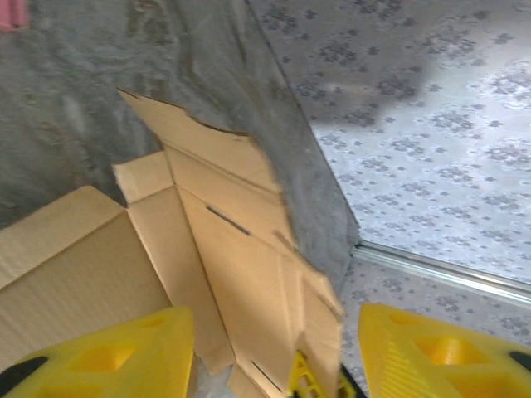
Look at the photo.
The approach-axis offset between the TCP and the paper box @ 202,240 is 22cm.
In this image, the paper box @ 202,240 sits on the gripper's left.
